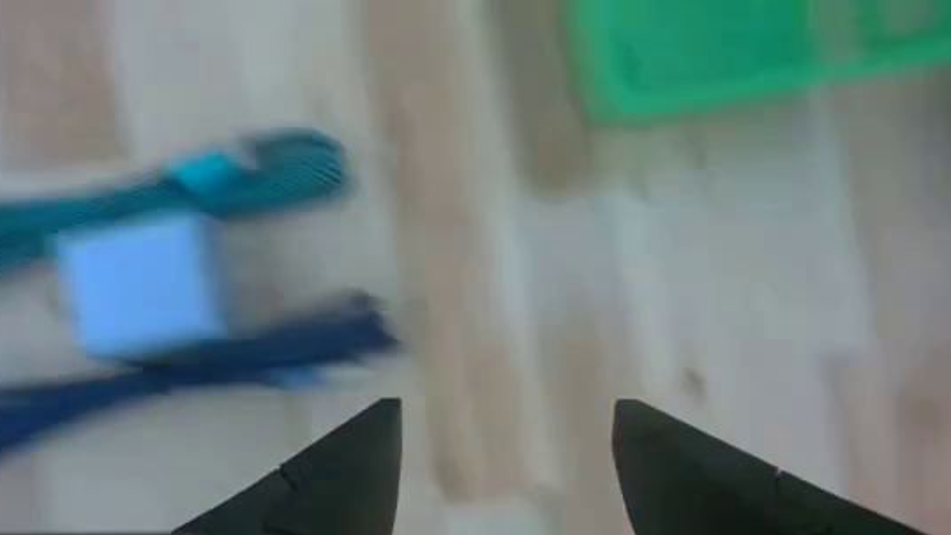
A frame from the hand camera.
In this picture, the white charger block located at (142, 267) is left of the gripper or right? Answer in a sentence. Horizontally, the white charger block located at (142, 267) is offset from the gripper to the left.
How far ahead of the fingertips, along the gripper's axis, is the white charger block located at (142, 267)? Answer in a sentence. Projected onto the approach axis, the distance from the fingertips to the white charger block located at (142, 267) comes to 7.6 cm.
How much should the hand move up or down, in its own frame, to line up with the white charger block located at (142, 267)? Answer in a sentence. In the gripper frame, the vertical correction needed to align with the white charger block located at (142, 267) is 0.9 cm up.
